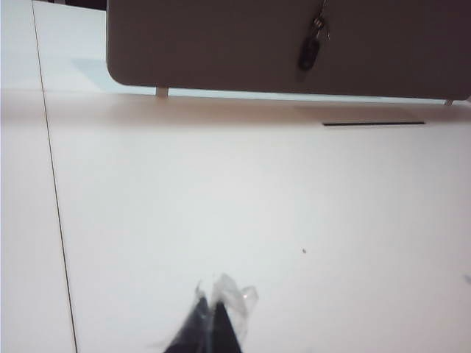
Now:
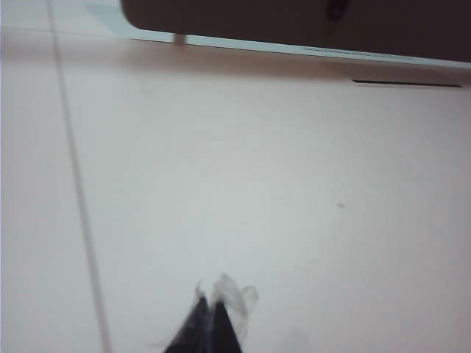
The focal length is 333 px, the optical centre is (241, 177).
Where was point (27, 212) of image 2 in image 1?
[19, 274]
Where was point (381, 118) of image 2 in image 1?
[348, 160]
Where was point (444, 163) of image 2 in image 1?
[406, 202]
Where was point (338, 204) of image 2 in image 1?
[305, 249]
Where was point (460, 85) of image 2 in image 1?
[424, 122]
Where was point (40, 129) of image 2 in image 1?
[30, 190]
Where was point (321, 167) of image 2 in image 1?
[290, 213]
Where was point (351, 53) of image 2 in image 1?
[322, 96]
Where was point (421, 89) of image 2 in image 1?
[387, 128]
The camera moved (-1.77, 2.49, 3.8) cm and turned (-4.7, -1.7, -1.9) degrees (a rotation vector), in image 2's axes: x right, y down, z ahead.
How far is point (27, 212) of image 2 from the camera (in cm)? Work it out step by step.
In image 1: (19, 274)
Lens distortion: small
With the camera's turn undone = (19, 274) rotated by (4.7, 1.7, 1.9) degrees = (35, 237)
Disparity in y = 237 - 212 = 25 px
Pixels from centre = 237 - 177 = 60 px
Depth = (focal length * move down - pixels from centre * move ahead) / disparity = (333 * 2.49 - 60 * 3.8) / 25 = (829.17 - 228) / 25 = 601.17 / 25 = 24.0 cm
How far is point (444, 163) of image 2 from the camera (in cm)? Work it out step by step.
In image 1: (406, 202)
Lens distortion: small
With the camera's turn undone = (406, 202) rotated by (4.7, 1.7, 1.9) degrees = (417, 180)
Disparity in x = 417 - 444 = -27 px
Pixels from centre = 417 - 241 = 176 px
Depth = (focal length * move right - pixels from centre * move ahead) / disparity = (333 * (-1.77) - 176 * 3.8) / (-27) = (-589.41 - 668.8) / (-27) = -1258.21 / (-27) = 46.6 cm
